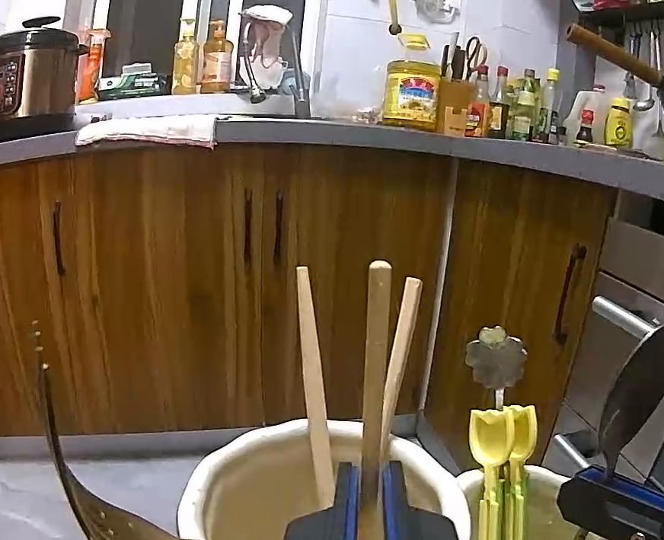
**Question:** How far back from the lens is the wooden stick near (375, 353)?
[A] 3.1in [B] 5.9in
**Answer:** B

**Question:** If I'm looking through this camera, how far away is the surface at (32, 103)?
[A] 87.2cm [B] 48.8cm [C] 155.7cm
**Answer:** A

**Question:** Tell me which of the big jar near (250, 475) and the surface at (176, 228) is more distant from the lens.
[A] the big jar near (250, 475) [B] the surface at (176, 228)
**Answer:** B

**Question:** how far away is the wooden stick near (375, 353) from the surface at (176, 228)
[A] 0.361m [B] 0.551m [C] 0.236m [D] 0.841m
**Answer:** D

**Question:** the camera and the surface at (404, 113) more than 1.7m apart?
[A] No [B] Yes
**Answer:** A

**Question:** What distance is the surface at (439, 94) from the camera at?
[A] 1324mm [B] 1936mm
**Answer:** A

